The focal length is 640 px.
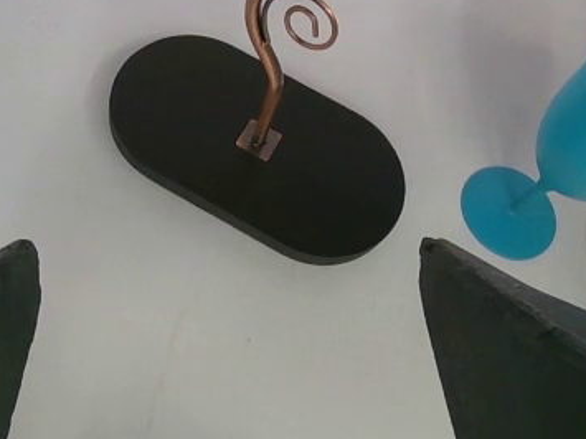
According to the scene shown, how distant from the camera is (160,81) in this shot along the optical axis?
446mm

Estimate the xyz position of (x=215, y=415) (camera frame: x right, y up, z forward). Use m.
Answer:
(-0.047, -0.116, 0.388)

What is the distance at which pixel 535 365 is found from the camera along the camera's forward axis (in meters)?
0.097

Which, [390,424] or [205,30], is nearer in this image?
[390,424]

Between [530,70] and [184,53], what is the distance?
298mm

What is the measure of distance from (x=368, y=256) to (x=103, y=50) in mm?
246

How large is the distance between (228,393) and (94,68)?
249mm

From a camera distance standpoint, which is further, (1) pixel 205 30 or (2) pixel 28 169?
(1) pixel 205 30

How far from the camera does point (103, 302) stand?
0.396 metres

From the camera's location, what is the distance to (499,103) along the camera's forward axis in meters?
0.534

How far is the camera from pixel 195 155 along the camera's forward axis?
1.413 feet

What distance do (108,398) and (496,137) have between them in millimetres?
349

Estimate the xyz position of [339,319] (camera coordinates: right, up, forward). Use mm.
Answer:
(29, -65, 430)

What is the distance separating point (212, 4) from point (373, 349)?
0.960 feet

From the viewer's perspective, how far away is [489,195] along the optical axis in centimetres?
49.2

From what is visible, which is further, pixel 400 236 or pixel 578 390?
pixel 400 236

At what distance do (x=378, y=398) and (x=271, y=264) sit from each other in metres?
0.107

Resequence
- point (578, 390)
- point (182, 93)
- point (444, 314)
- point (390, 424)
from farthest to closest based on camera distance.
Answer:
point (182, 93)
point (390, 424)
point (444, 314)
point (578, 390)

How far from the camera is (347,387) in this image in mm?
414

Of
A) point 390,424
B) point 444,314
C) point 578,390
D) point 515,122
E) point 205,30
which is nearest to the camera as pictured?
point 578,390

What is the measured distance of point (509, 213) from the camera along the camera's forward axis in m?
0.490

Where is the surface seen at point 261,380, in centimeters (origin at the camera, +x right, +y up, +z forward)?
(-2.0, -9.9, 40.2)

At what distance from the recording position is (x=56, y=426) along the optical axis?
1.195 ft
